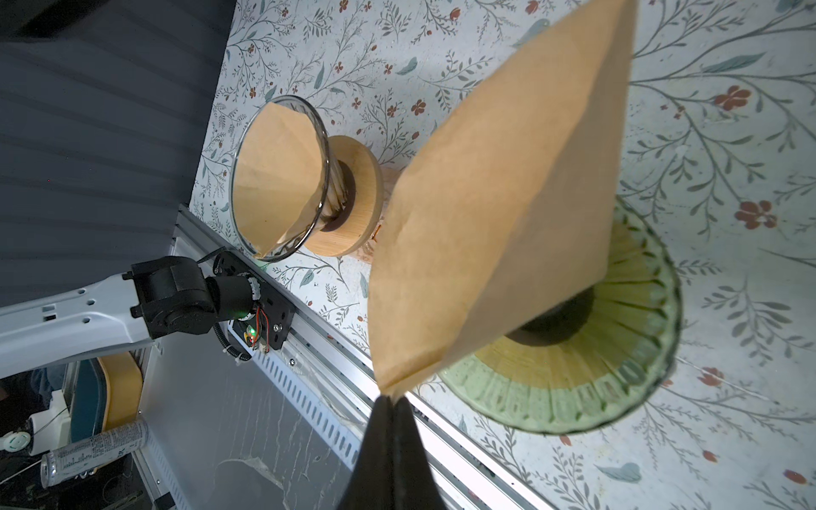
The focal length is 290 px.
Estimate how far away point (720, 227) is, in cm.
19.5
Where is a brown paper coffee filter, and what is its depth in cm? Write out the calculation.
Location: (279, 168)
Endpoints: (269, 251), (288, 108)
Span in the image = sqrt((288 - 269)**2 + (251 - 108)**2) = 144 px
Physical span ~ 9.2 cm
Distance from the camera = focal length * physical span / span in the image = 290 * 9.2 / 144 = 18.5 cm
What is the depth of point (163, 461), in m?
0.60
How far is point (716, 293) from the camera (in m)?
0.20
